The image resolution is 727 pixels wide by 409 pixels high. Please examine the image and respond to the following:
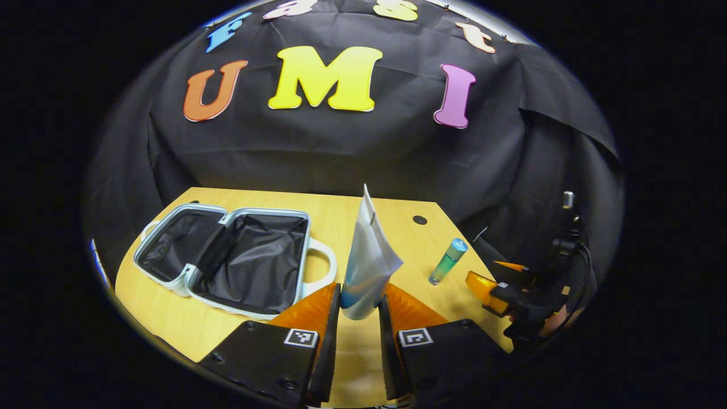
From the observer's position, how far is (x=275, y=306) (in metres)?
0.249

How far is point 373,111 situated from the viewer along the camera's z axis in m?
0.493

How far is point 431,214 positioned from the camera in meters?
0.627

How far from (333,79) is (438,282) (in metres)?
0.693

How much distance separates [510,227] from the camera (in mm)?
622

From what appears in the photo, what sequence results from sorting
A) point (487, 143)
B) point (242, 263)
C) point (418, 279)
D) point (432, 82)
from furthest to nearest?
point (487, 143) > point (432, 82) > point (418, 279) > point (242, 263)

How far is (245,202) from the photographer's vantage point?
1.784ft

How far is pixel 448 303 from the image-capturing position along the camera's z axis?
0.310 meters

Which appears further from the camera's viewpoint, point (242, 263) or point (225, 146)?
point (225, 146)

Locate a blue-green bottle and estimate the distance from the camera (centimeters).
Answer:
[448, 261], 31.1 centimeters

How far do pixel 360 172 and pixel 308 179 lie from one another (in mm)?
185

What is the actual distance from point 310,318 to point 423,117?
2.108 ft

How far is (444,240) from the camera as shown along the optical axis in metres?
0.505

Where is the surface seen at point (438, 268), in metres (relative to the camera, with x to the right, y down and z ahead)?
(0.161, 0.151, 0.339)

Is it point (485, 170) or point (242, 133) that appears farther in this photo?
point (485, 170)

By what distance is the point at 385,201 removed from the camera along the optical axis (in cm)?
66.0

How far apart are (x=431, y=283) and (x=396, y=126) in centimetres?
52.6

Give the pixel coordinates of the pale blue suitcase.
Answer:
[184, 284]

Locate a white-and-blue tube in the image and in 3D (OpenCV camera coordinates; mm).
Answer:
(368,255), at (3, 29, 89)

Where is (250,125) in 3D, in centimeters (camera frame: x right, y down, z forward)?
(-37.7, -31.0, 46.4)
